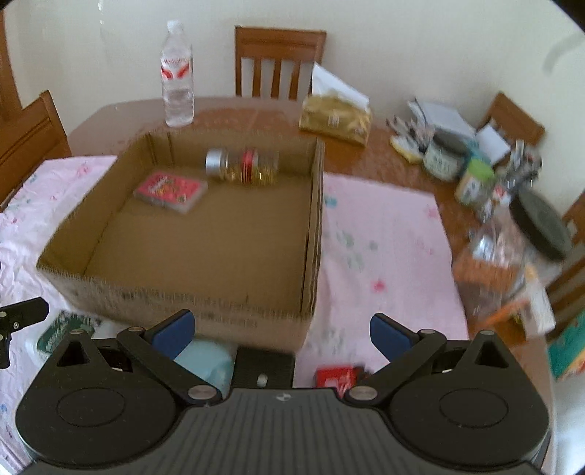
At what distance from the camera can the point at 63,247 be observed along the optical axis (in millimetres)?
208

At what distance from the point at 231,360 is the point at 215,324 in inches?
1.75

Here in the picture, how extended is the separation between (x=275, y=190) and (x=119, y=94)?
1404 mm

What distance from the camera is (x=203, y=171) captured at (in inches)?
14.25

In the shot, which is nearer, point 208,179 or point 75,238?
point 75,238

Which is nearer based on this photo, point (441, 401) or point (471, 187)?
point (441, 401)

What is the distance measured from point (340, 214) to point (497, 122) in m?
1.231

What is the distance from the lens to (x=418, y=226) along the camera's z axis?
342 mm

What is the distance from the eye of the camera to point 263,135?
324 millimetres

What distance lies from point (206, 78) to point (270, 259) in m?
1.206

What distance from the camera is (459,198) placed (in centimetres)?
39.1

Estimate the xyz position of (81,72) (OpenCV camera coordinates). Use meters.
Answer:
(-1.141, -1.009, 0.958)

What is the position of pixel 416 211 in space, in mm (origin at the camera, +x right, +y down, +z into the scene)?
(193, -56, 359)

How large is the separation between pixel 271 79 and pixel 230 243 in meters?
1.059

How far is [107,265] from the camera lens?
0.252 meters

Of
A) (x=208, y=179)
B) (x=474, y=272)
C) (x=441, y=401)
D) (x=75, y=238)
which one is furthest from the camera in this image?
(x=208, y=179)

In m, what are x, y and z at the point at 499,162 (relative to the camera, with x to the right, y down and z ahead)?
(0.941, -0.385, 0.862)

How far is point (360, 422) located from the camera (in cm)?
4.6

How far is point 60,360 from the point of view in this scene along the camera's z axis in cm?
5.8

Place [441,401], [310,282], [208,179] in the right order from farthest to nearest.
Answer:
[208,179], [310,282], [441,401]

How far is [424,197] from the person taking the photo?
38.3cm

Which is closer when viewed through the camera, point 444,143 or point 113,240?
point 113,240

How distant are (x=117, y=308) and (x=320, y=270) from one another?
20.3 cm
